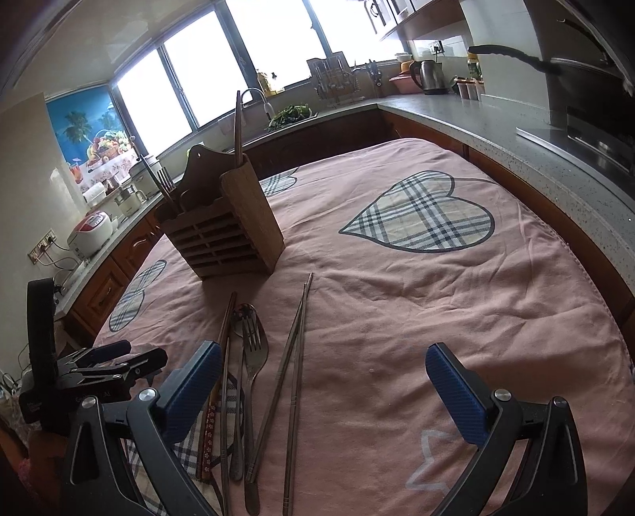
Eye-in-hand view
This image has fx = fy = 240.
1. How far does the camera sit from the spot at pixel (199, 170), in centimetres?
~28.9 cm
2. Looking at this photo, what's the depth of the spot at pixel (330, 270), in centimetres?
~27.7 cm
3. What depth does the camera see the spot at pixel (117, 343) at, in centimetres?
~20.7 cm
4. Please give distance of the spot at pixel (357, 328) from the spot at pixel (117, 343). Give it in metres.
~0.279 m
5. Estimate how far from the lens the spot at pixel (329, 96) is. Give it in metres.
~1.344 m
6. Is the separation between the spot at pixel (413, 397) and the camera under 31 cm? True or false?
true
